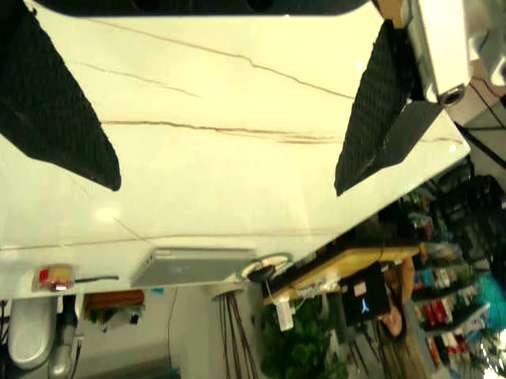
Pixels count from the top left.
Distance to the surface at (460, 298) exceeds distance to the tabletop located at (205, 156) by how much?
2.48 m

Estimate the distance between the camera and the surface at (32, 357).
0.62 m

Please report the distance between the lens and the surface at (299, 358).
2.37 m

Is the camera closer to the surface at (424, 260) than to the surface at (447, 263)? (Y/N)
Y

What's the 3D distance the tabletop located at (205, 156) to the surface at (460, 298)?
3.59 m

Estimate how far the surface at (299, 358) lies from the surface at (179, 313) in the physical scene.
1.18 m

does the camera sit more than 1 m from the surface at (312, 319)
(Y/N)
Y

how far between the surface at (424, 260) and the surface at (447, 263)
0.65 m

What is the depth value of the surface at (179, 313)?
2.44 m

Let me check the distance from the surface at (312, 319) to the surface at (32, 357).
2.30 m

